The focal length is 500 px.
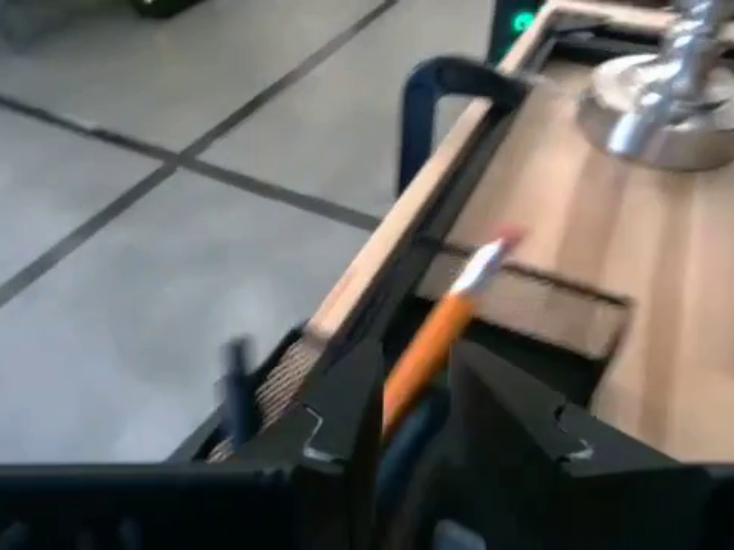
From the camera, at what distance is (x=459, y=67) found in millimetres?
393

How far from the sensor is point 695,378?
9.58 inches

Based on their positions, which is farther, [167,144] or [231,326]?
[167,144]

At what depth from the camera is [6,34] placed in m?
2.553

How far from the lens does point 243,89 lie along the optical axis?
228.3 centimetres

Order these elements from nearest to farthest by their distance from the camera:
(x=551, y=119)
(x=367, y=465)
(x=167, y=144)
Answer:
(x=367, y=465), (x=551, y=119), (x=167, y=144)

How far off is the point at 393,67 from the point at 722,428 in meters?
2.421

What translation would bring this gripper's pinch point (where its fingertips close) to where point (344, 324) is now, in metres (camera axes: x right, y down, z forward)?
(-0.024, 0.006, 0.146)

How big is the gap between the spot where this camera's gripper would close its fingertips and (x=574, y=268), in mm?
222

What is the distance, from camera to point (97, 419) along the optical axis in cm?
117.5

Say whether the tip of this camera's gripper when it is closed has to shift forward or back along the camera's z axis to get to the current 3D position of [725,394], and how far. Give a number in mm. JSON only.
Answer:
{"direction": "forward", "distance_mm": 128}

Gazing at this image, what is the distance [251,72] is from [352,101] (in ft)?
1.875

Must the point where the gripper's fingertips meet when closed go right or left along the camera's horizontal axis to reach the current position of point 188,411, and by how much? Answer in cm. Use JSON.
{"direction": "left", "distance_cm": 43.6}

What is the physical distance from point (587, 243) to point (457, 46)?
2.526 metres

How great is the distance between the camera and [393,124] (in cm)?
204.2

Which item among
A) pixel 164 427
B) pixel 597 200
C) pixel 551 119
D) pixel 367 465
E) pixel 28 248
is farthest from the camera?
pixel 28 248

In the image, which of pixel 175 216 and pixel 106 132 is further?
pixel 106 132

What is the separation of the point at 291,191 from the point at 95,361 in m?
0.820

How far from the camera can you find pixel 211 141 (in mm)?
1985

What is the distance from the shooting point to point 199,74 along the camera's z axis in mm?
2398

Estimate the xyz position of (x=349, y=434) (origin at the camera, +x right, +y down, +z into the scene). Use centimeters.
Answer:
(-0.2, 2.1, 6.5)

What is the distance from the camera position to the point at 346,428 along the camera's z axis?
66 mm

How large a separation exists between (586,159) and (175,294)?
1291 mm

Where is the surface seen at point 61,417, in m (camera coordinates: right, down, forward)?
(-0.724, 0.340, 1.181)

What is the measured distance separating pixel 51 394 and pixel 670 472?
1.458 meters

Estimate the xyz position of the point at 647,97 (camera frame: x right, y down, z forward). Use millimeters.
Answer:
(211, -134, 365)
